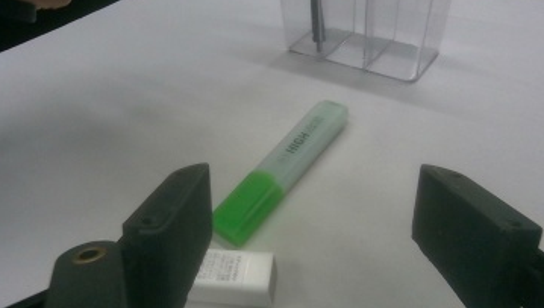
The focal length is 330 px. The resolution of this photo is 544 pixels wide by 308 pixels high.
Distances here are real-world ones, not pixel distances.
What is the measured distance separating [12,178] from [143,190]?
0.107m

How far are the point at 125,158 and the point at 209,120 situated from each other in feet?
0.221

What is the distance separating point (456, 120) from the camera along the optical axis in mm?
220

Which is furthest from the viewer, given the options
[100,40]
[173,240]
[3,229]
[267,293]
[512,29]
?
[100,40]

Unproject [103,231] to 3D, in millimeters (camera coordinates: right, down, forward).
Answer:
(-99, 46, 196)

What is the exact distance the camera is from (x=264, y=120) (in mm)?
248

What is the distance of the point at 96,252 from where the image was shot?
0.215ft

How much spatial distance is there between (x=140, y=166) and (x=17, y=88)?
0.208 m

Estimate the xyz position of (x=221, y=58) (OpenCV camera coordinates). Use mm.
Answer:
(-49, -93, 327)

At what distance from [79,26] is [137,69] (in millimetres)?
173

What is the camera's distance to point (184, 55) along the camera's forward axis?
1.119 ft

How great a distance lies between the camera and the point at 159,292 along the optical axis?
0.223ft

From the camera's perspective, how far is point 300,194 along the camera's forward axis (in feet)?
0.636

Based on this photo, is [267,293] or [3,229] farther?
[3,229]

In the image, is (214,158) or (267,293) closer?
(267,293)

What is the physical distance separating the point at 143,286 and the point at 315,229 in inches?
4.73

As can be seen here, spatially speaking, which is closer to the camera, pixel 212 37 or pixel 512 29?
pixel 512 29

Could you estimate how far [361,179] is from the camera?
0.640 ft

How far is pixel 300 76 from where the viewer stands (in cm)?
28.5

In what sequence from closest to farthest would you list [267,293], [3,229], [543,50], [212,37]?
[267,293], [3,229], [543,50], [212,37]

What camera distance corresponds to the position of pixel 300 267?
0.531 feet

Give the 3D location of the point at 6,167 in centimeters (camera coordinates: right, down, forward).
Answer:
(-19.9, 1.0, 25.2)

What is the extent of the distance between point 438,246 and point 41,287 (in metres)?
0.195
